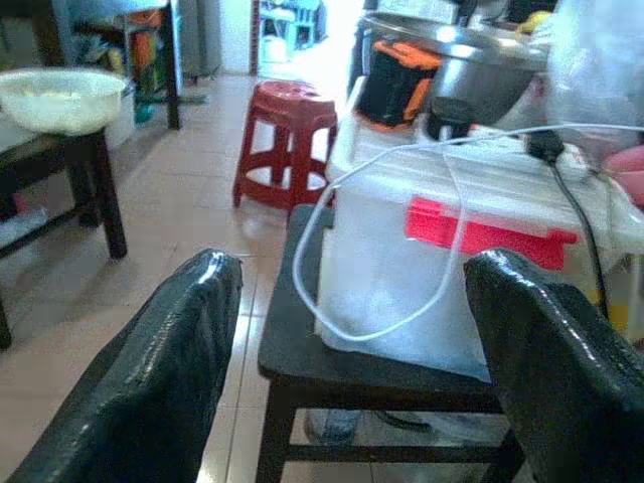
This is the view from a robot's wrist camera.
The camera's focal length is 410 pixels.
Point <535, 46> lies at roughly 57.5cm from the camera.
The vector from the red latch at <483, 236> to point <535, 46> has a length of 39.5cm.
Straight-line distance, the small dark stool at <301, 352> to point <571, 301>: 43.5cm.
